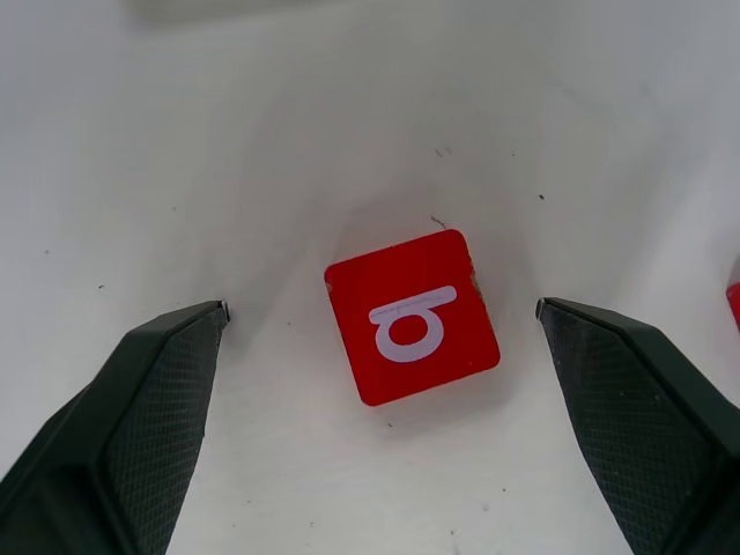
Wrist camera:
### Point (x=37, y=438) from point (x=261, y=339), distance (metres)? Tell me briefly.
They're about 0.052 m apart.

### How far does point (x=524, y=231) sit from point (x=507, y=431) (metres)? Tell me briefly.
Just about 0.048 m.

### Looking at this photo, what's the depth of point (x=207, y=163) (metres)? Tell me briefly.
Roughly 0.107 m from the viewpoint.

### At what distance from the camera does point (x=37, y=438) appear (metres)? Tell me briefly.
Around 0.058 m.

### distance from camera to point (x=261, y=339) (metres)? Tell me briefly.
Its depth is about 0.106 m.

